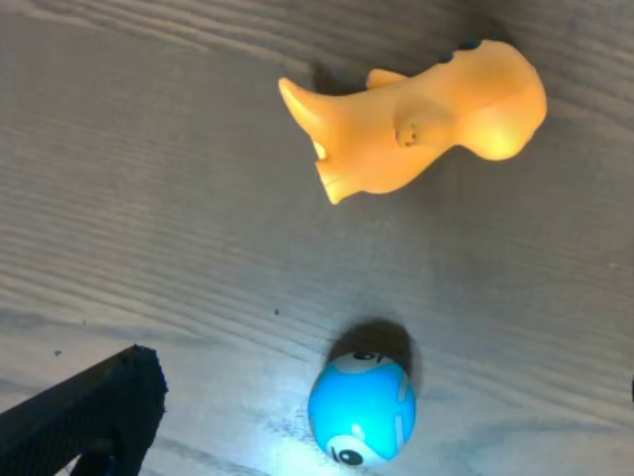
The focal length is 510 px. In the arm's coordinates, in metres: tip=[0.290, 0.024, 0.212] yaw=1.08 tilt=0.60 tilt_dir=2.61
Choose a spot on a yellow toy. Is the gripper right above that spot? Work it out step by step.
Yellow toy: at (470, 104)
Where the gripper would land: (379, 303)
Offset right in the picture ≈ 0.047 m
Offset up in the picture ≈ 0.109 m
Picture right, in the arm's axes = (cos(yaw), sin(yaw)) = (cos(1.08), sin(1.08)) = (0.471, 0.882)
Picture up, in the arm's axes = (-sin(yaw), cos(yaw)) = (-0.882, 0.471)
Move = offset right · picture right + offset up · picture up = 0.047 · (0.471, 0.882) + 0.109 · (-0.882, 0.471) = (-0.074, 0.093) m
New position = tip + move = (0.290, 0.024) + (-0.074, 0.093) = (0.216, 0.117) m
Distance to move = √((-0.074)² + 0.093²) = 0.119 m
Lined up (within 0.02 m)? 0.119 ≥ 0.02, so no
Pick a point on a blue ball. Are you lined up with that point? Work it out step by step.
Blue ball: at (363, 399)
Where the gripper would land: (379, 303)
Offset right in the picture ≈ -0.008 m
Offset up in the picture ≈ -0.044 m
Picture right, in the arm's axes = (cos(yaw), sin(yaw)) = (cos(1.08), sin(1.08)) = (0.471, 0.882)
Picture up, in the arm's axes = (-sin(yaw), cos(yaw)) = (-0.882, 0.471)
Move = offset right · picture right + offset up · picture up = -0.008 · (0.471, 0.882) + (-0.044) · (-0.882, 0.471) = (0.035, -0.028) m
New position = tip + move = (0.290, 0.024) + (0.035, -0.028) = (0.325, -0.004) m
Distance to move = √(0.035² + (-0.028)²) = 0.045 m
Lined up (within 0.02 m)? 0.045 ≥ 0.02, so no
